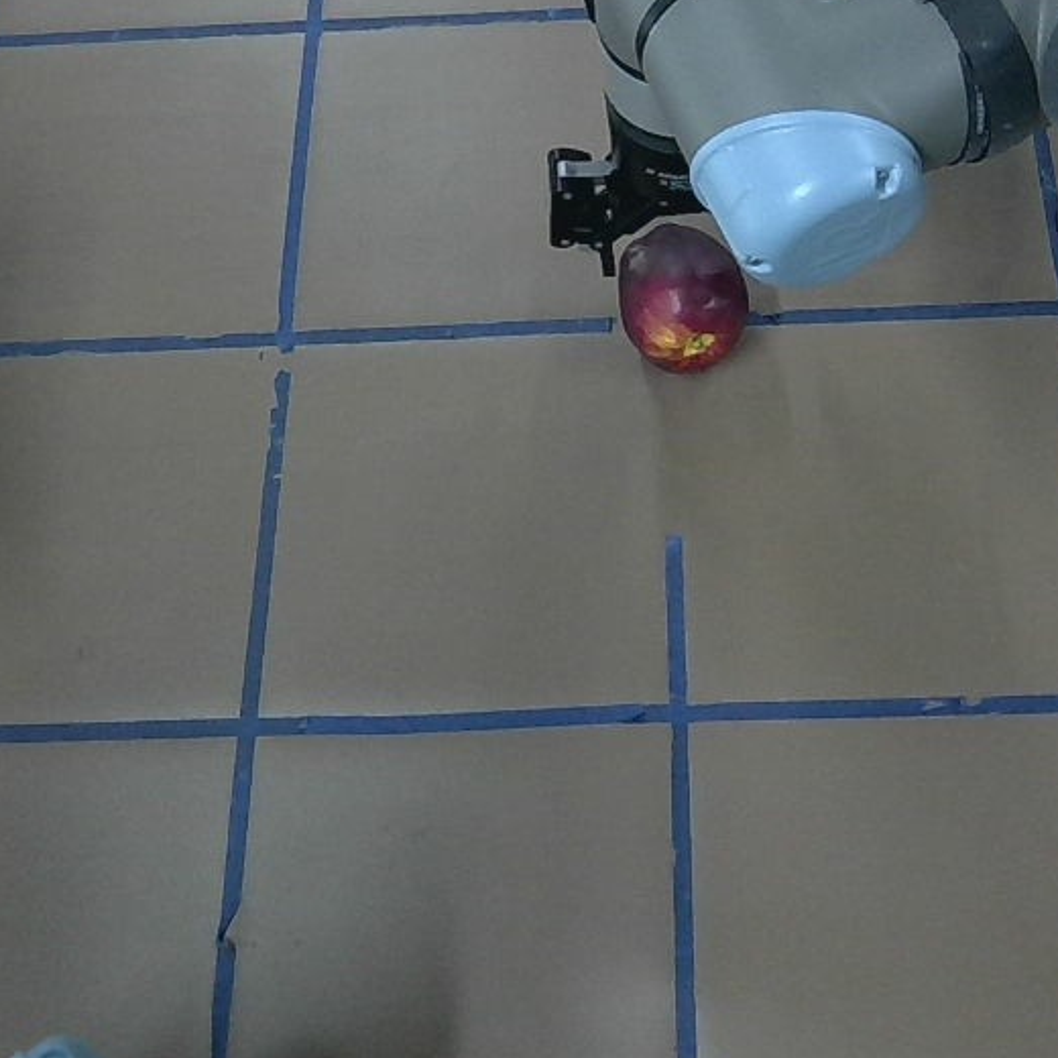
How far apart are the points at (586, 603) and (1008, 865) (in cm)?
26.5
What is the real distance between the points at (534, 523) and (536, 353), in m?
0.11
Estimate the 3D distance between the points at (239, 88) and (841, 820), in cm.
61.8
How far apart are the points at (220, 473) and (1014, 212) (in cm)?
52.0
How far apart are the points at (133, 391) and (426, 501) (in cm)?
20.4
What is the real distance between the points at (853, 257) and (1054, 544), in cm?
35.1
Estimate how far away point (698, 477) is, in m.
0.84
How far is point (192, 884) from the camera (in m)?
0.76
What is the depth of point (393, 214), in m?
0.93
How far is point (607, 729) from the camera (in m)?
0.78
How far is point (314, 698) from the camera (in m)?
0.80
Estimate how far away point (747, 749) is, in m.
0.77
